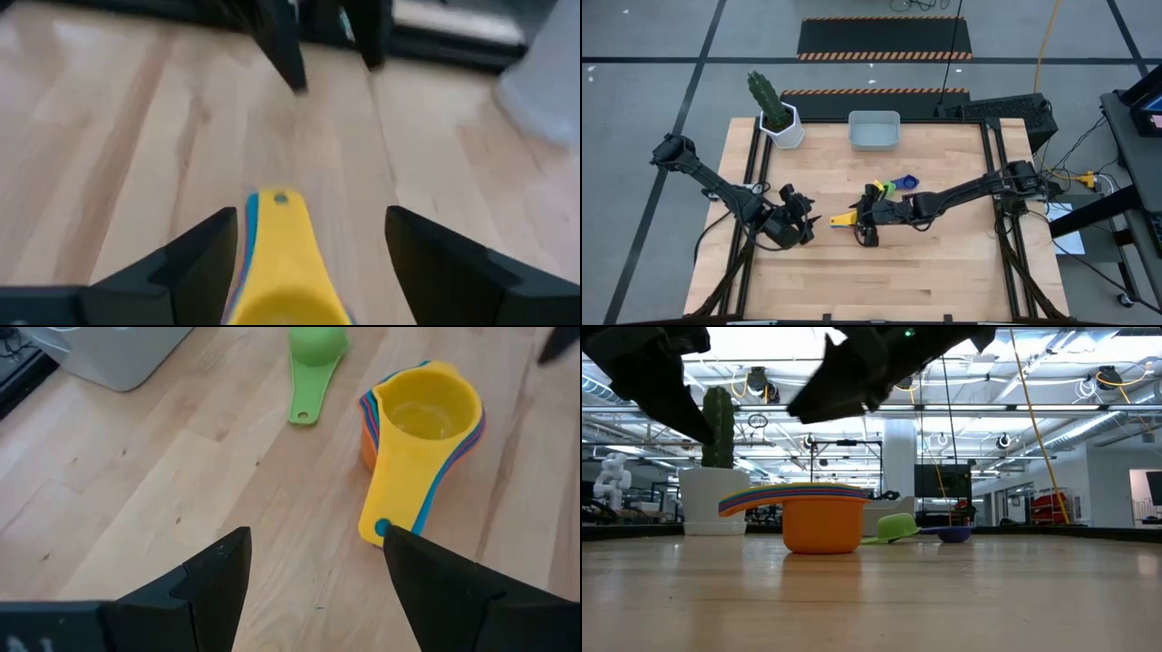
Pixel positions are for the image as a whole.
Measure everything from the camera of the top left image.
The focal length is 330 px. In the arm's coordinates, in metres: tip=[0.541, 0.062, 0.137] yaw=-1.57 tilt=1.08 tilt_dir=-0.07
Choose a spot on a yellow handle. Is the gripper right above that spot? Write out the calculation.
Yellow handle: pixel (276, 243)
Spot straight below the gripper: (280, 293)
Offset right in the picture ≈ -0.001 m
Offset up in the picture ≈ 0.027 m
Picture right, in the arm's axes = (cos(yaw), sin(yaw)) = (cos(-1.57), sin(-1.57)) = (0.001, -1.000)
Picture up, in the arm's axes = (-sin(yaw), cos(yaw)) = (1.000, 0.001)
Move = offset right × picture right + offset up × picture up = -0.001 × (0.001, -1.000) + 0.027 × (1.000, 0.001) = (0.027, 0.001) m
New position = tip + move = (0.541, 0.062) + (0.027, 0.001) = (0.568, 0.063) m
Distance to move = √(0.027² + 0.001²) = 0.027 m
Lined up (within 0.02 m)? 0.027 ≥ 0.02, so no
